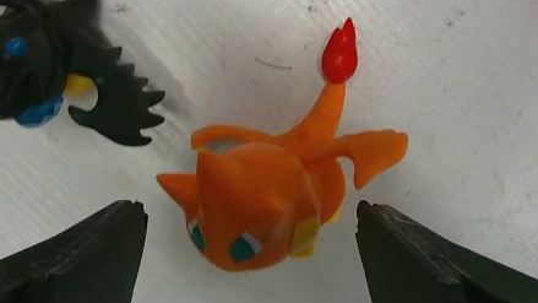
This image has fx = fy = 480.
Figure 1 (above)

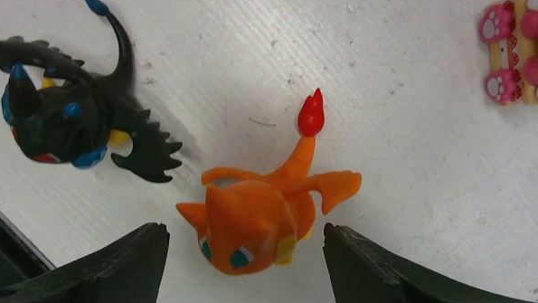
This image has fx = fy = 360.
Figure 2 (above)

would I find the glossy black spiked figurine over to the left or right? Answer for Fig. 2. left
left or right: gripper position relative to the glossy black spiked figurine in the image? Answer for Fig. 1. right
